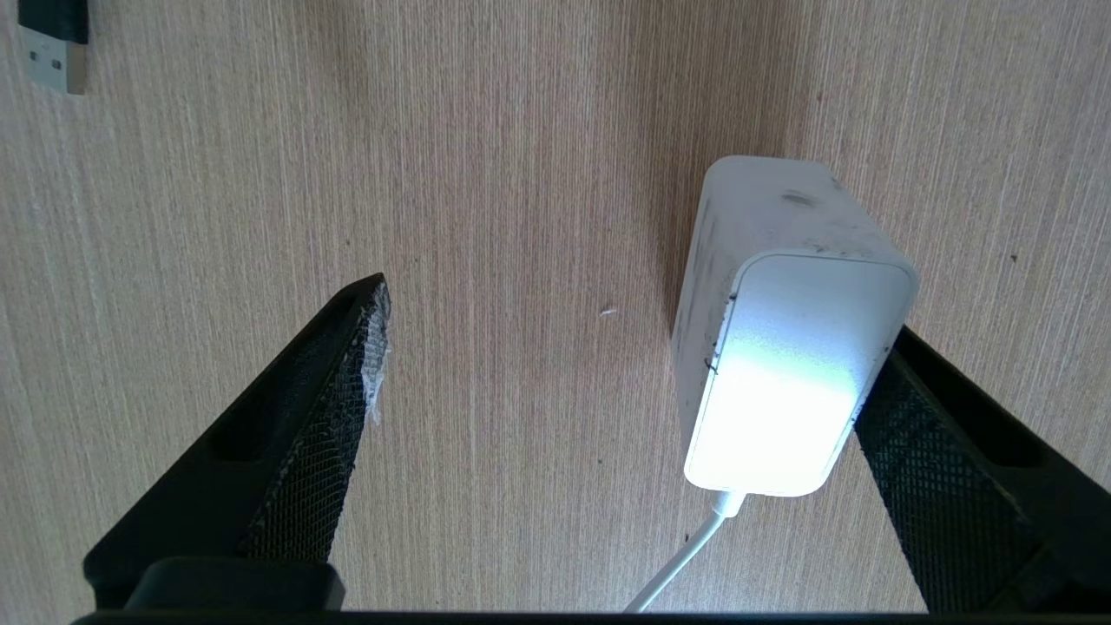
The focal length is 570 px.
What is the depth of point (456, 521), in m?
0.165
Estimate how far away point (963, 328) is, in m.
0.143
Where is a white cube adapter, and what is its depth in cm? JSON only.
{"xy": [800, 280], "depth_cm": 8.7}
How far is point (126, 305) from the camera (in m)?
0.152
